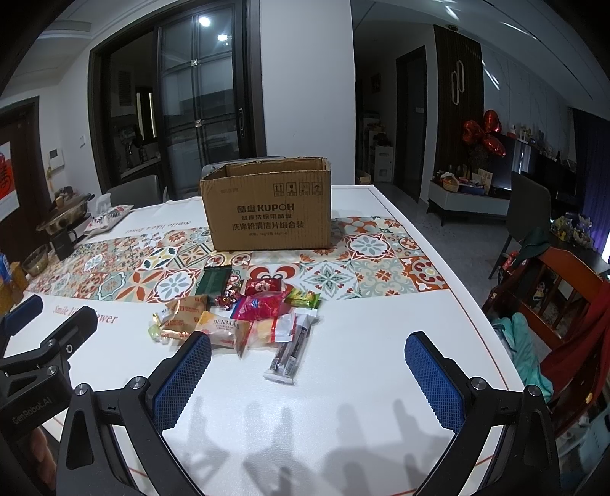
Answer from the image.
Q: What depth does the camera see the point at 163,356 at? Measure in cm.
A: 24.9 cm
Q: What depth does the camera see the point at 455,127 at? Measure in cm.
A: 185.8 cm
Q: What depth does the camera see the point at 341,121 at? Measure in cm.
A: 132.3 cm
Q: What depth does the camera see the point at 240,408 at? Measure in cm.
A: 20.2 cm
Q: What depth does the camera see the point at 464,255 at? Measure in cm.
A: 169.4 cm
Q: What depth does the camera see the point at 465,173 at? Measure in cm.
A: 207.9 cm
